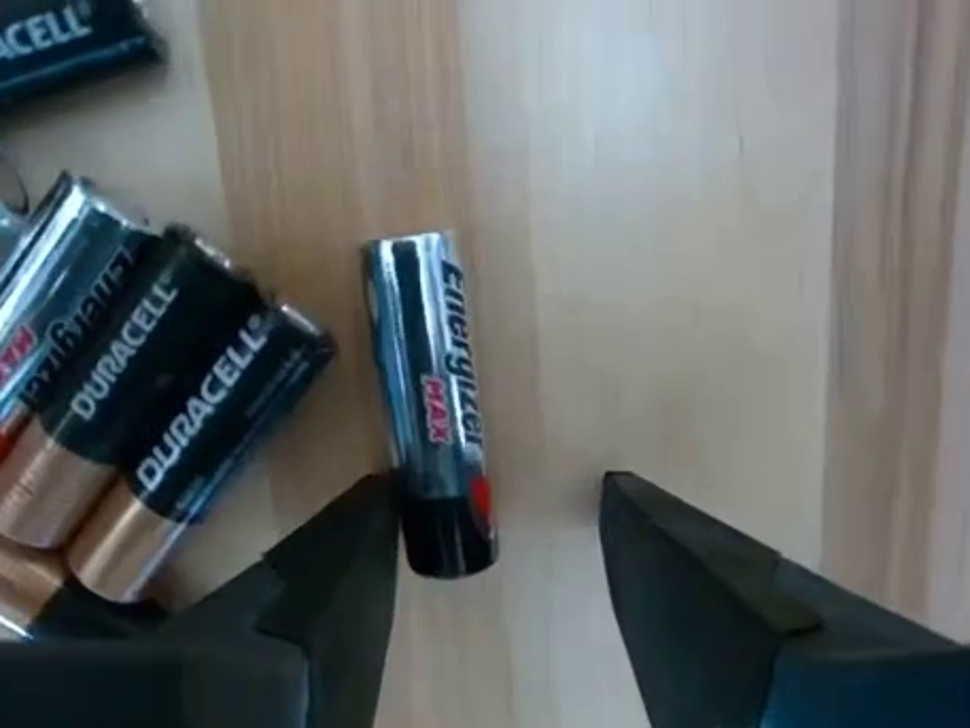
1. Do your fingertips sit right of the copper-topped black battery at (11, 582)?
Yes
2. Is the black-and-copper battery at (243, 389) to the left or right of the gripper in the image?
Left
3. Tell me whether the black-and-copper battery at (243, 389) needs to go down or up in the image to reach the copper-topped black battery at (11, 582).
Down
